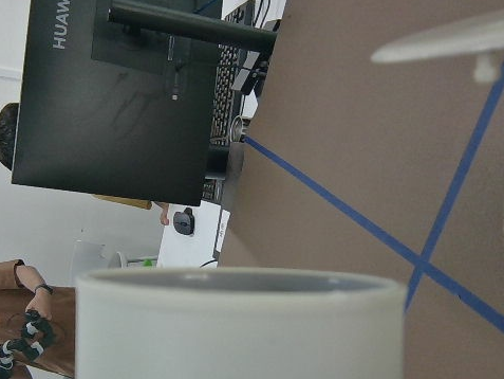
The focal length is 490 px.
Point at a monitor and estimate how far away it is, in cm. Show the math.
Position in the image: (120, 79)
Opposite edges: (24, 68), (214, 90)
Size in the image = √((214 - 24)² + (90 - 68)²) = 191 px
Real size ≈ 31.4 cm
Distance = focal length × real size / size in the image = 490 × 31.4 / 191 = 80.6 cm
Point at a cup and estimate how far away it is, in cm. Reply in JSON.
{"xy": [236, 376], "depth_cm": 12.2}
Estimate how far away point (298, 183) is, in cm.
61.1
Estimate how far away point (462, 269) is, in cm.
37.2
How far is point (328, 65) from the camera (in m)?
0.572
